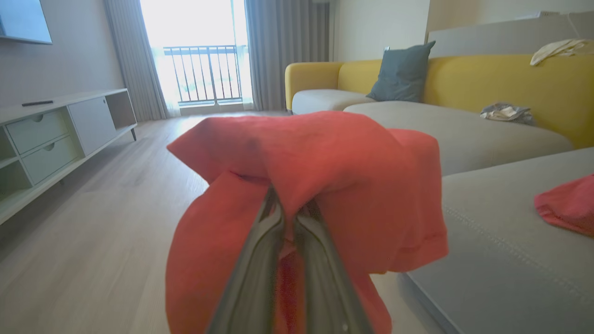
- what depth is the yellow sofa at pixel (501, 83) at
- Approximately 116.7 cm
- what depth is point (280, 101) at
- Approximately 368.9 cm
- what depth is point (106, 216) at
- Approximately 108.2 cm
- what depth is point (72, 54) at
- Approximately 187.5 cm
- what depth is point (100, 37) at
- Approximately 236.9 cm
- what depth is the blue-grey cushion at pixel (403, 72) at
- Approximately 168.1 cm
